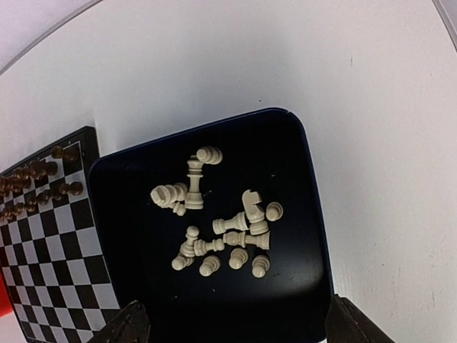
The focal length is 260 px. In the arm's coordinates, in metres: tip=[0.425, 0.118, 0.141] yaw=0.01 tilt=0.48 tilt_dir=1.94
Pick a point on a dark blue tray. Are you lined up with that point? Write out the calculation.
Dark blue tray: pixel (230, 312)
Going straight down, the gripper lands at: (264, 242)
Error right in the image ~ -0.034 m
Error up in the image ~ -0.079 m
Image right, in the arm's axes = (cos(yaw), sin(yaw)) = (cos(0.01), sin(0.01)) = (1.000, 0.010)
Image up, in the arm's axes = (-sin(yaw), cos(yaw)) = (-0.010, 1.000)
Move = error right * image right + error up * image up = -0.034 * (1.000, 0.010) + (-0.079) * (-0.010, 1.000) = (-0.033, -0.079) m
Target = tip + move = (0.425, 0.118) + (-0.033, -0.079) = (0.392, 0.039) m
Distance to move = sqrt((-0.033)**2 + (-0.079)**2) = 0.086 m
Lined up (within 0.02 m)? 0.086 >= 0.02, so no
